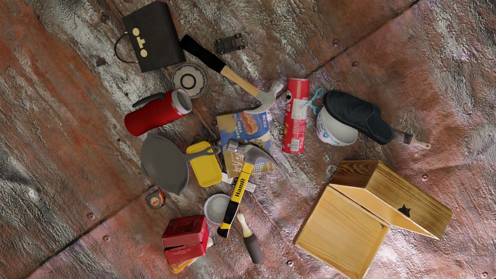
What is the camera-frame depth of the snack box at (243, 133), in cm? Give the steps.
Edges: (241, 110), (252, 174)
Physical span across the line of sight ~ 20.4 cm
Span in pixels = sqrt((252 - 241)**2 + (174 - 110)**2) = 65 px
Focal length ~ 360 px
Depth = focal length * physical span / span in pixels = 360 * 20.4 / 65 = 113.0 cm
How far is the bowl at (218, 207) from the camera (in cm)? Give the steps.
Edges: (223, 193), (213, 223)
Physical span across the line of sight ~ 10.4 cm
Span in pixels = sqrt((223 - 213)**2 + (223 - 193)**2) = 32 px
Depth = focal length * physical span / span in pixels = 360 * 10.4 / 32 = 117.0 cm
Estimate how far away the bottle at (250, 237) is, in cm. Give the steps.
Edges: (239, 213), (260, 263)
Physical span across the line of sight ~ 18.5 cm
Span in pixels = sqrt((260 - 239)**2 + (263 - 213)**2) = 54 px
Depth = focal length * physical span / span in pixels = 360 * 18.5 / 54 = 123.3 cm
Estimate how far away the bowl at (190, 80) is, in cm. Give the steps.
Edges: (190, 62), (190, 98)
Physical span across the line of sight ~ 11.2 cm
Span in pixels = 98 - 62 = 36 px
Depth = focal length * physical span / span in pixels = 360 * 11.2 / 36 = 112.0 cm
